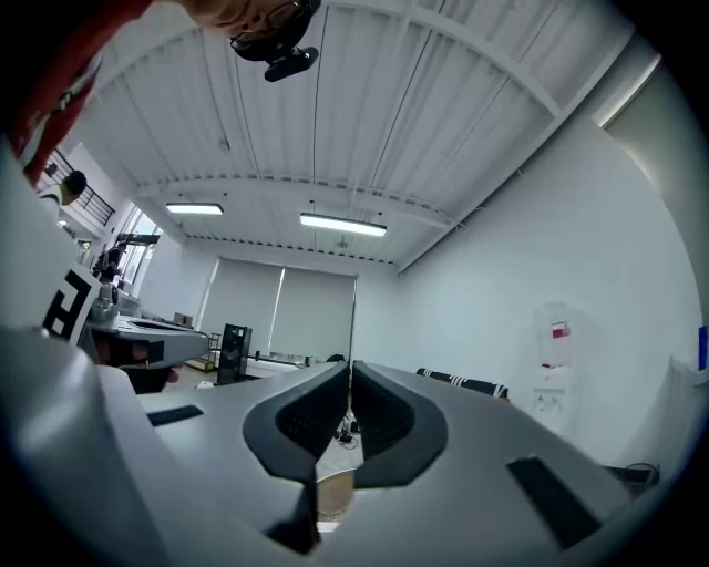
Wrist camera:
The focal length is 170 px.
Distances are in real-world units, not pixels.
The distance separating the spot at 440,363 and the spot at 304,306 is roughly 8.7 feet.
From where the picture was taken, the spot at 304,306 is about 10.9 feet away.
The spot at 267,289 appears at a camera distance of 10.8 feet.
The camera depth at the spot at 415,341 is 8.9 feet.
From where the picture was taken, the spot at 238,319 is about 9.9 feet away.
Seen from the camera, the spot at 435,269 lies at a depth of 8.2 feet.
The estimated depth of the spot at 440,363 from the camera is 6.7 feet.
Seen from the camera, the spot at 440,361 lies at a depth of 6.7 feet.
